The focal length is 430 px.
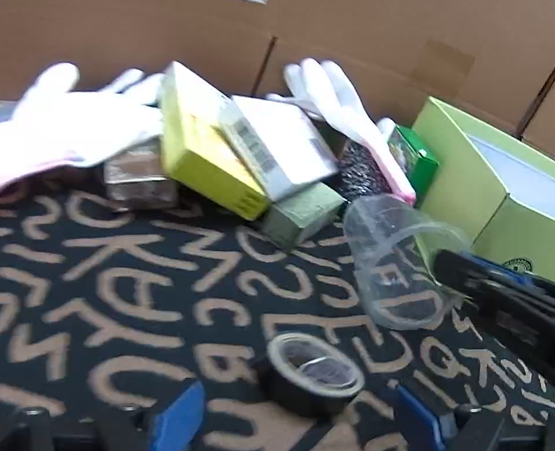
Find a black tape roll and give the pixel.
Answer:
(310,376)

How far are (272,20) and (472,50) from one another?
0.217 m

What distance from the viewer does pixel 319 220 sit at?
0.281m

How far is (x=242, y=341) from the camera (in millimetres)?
202

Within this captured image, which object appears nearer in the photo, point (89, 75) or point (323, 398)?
point (323, 398)

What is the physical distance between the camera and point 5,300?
169mm

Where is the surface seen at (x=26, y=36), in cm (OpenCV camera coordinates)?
(-20.3, -16.0, 28.5)

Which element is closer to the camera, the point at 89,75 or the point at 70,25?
the point at 70,25

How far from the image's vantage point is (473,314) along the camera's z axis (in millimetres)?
166

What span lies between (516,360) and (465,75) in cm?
30.8

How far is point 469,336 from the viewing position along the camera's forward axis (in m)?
0.266

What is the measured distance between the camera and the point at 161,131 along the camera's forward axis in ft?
0.869

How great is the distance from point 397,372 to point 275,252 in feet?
0.337

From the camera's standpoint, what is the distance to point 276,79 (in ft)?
1.247

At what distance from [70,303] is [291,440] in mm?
118

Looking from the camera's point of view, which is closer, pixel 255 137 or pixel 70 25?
pixel 255 137

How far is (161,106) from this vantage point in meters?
0.283

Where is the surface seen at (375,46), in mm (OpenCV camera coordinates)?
(90, -172, 380)
